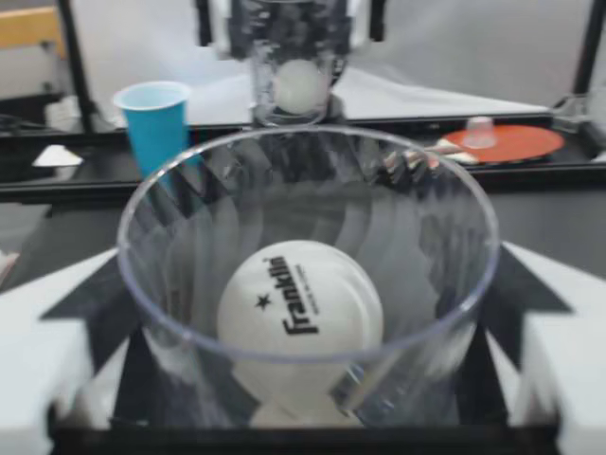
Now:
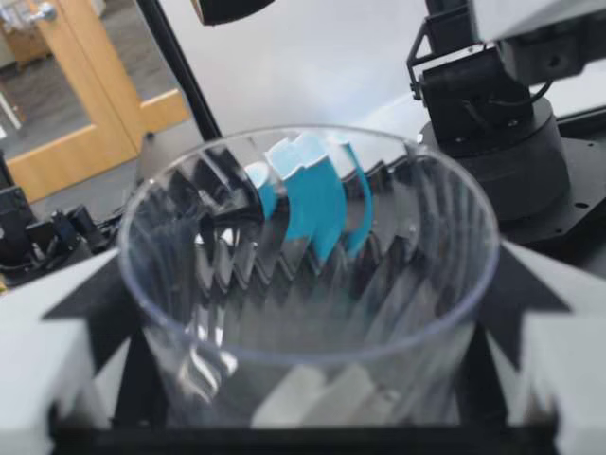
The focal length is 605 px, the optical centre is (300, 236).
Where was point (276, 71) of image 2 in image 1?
[138, 26]
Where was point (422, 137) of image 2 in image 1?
[251, 106]
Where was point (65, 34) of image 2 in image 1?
out of view
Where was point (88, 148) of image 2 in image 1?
out of view
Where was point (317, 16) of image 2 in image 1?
out of view
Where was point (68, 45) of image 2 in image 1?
out of view
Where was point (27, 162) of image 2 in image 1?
out of view
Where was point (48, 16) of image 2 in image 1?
out of view
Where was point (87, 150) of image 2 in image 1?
out of view
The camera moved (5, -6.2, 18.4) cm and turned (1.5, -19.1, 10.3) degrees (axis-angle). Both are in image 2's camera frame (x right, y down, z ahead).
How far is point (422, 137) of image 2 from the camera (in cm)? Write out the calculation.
In image 1: (251, 106)
Lens distortion: small
Without the rotation = (251, 106) rotated by (-1.5, 19.1, -10.3) degrees = (433, 112)
Shift in y = 112 - 137 = -25 px
Pixels from centre = 112 - 236 = -124 px
Depth = (focal length · move down - pixels from centre · move ahead) / shift = (605 · (-6.2) - (-124) · 18.4) / (-25) = (-3751 - (-2281.6)) / (-25) = -1469.4 / (-25) = 58.8 cm
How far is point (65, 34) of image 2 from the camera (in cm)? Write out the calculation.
In image 1: out of view, so can't triangulate
Depth ≈ 323.9 cm
